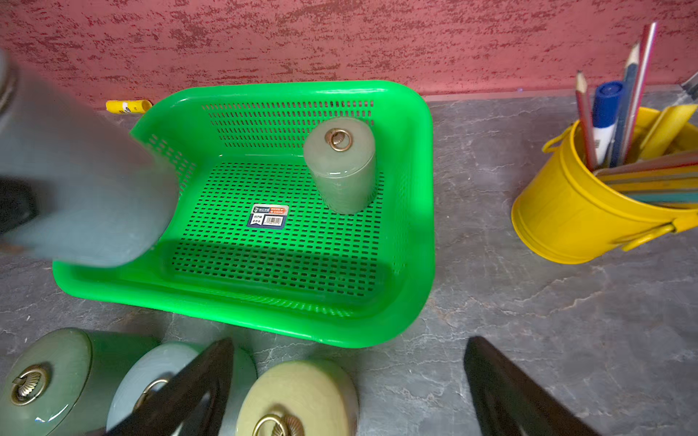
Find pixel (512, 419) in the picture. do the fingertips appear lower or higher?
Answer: higher
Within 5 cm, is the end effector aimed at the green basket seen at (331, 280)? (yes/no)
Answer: no
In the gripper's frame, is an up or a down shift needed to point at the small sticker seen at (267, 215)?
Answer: down
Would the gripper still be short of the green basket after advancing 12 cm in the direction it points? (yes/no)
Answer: yes
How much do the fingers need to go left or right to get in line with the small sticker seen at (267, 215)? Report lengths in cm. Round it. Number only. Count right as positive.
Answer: -11
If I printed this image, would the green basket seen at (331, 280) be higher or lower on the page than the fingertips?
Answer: higher
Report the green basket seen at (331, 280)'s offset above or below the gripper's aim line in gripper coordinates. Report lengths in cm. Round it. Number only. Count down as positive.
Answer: 11
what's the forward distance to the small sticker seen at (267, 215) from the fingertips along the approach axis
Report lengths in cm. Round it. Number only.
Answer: 24
